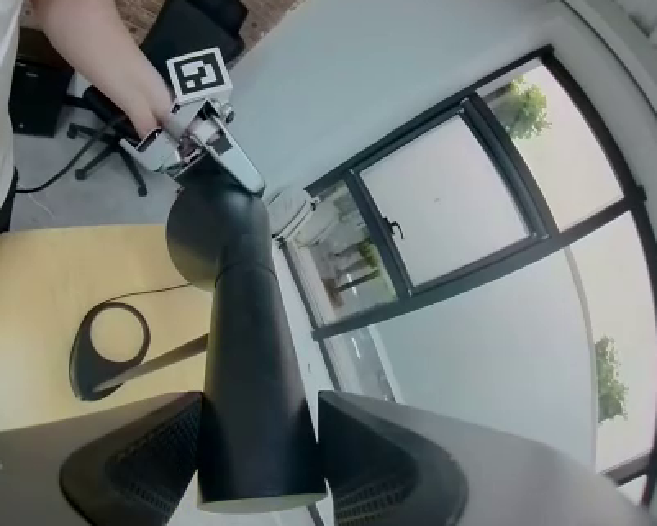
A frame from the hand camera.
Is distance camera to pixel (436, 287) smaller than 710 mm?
no
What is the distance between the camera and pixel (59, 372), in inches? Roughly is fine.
10 in
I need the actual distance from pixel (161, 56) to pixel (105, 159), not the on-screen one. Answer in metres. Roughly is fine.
0.76 m
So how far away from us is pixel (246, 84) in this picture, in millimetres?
1539 mm
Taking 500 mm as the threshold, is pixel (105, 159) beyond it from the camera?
yes
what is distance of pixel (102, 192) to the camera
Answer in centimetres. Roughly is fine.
105 cm
